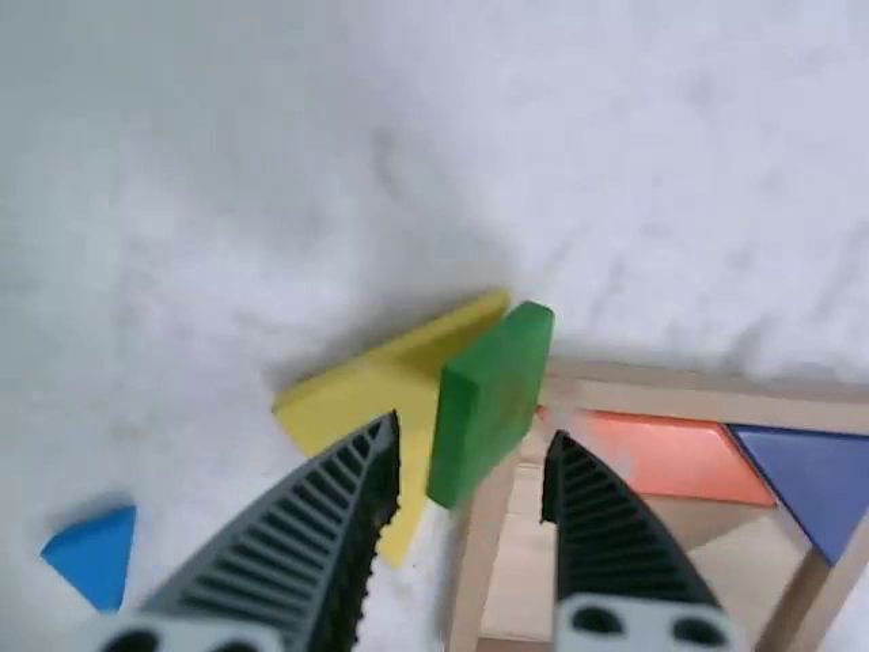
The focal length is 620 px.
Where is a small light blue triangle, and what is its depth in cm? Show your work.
Pixel: (94, 554)
Endpoints: (43, 547), (128, 560)
Apparent span = sqrt((128 - 43)**2 + (560 - 547)**2) = 86 px
Physical span ~ 2.7 cm
Distance from the camera = focal length * physical span / apparent span = 620 * 2.7 / 86 = 19.5 cm
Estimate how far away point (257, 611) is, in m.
0.083
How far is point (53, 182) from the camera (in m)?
0.137
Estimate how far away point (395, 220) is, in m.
0.137
